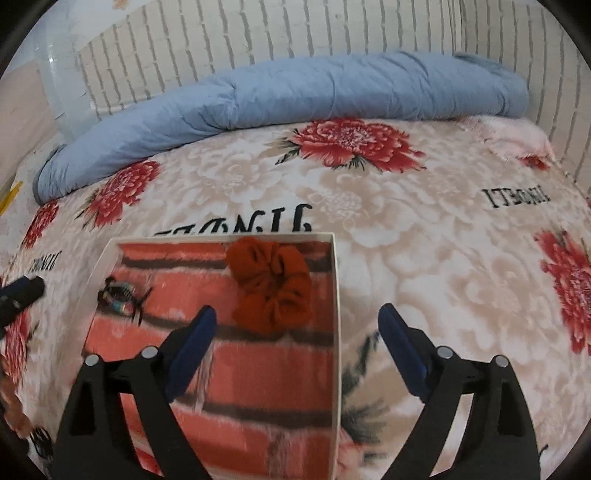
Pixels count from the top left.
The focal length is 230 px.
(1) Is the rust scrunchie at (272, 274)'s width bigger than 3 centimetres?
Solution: yes
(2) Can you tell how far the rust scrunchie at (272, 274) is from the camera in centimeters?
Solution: 20.3 centimetres
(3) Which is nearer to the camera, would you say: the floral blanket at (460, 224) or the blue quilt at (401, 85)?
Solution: the floral blanket
